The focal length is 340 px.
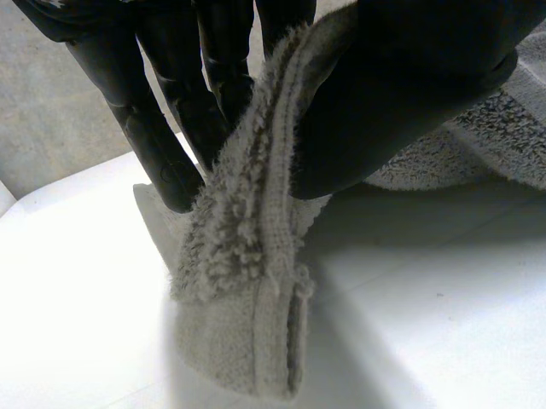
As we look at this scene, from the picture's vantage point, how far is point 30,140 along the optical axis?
0.577 m

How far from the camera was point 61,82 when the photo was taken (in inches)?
21.90

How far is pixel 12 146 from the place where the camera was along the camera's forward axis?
0.573 metres

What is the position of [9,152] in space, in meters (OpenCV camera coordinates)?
(-0.458, -0.095, 0.576)

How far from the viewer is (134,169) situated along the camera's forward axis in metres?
0.541

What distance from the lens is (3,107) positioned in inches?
21.54

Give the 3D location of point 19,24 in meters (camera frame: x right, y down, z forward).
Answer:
(-0.391, -0.282, 0.511)

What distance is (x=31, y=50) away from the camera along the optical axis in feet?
1.731

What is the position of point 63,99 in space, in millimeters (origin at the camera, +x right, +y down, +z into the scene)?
(-359, -185, 567)

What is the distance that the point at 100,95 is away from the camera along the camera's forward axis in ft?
1.904

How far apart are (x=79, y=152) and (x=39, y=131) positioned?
69 mm

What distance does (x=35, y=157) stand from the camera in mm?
589

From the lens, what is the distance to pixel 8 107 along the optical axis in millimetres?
549
